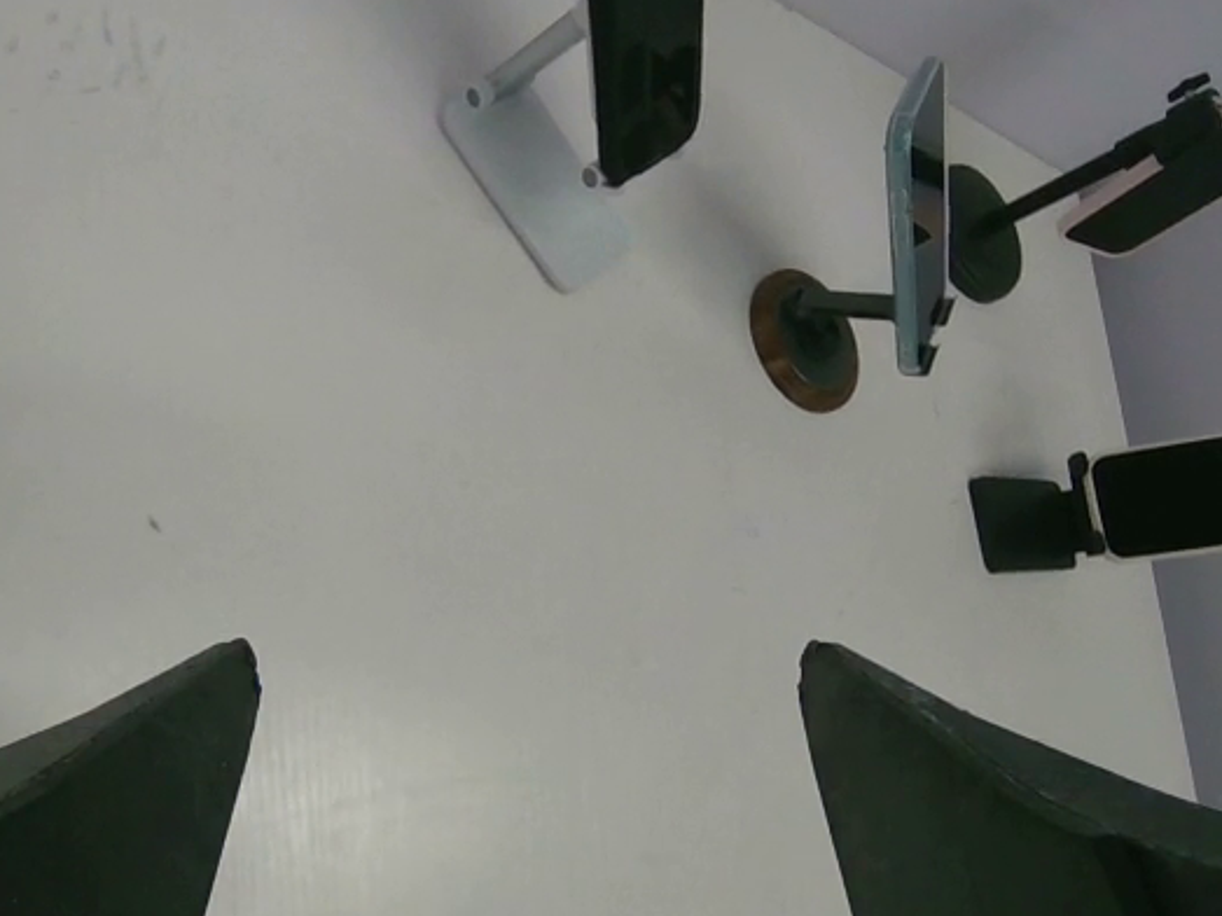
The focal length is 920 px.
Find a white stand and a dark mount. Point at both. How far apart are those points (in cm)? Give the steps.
White stand: at (501, 132), depth ≈ 46.8 cm
Dark mount: at (984, 239), depth ≈ 70.4 cm
Gap across the image ≈ 36.6 cm
Depth gap = 70.4 - 46.8 = 23.6 cm
Straight-line distance = √(gap across the image² + depth gap²) = √(36.6² + 23.6²) = 43.5 cm
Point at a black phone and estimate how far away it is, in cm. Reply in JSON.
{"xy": [641, 22], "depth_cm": 37.3}
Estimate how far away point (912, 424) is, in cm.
62.3
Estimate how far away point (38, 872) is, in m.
0.09
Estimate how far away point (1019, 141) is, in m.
0.81
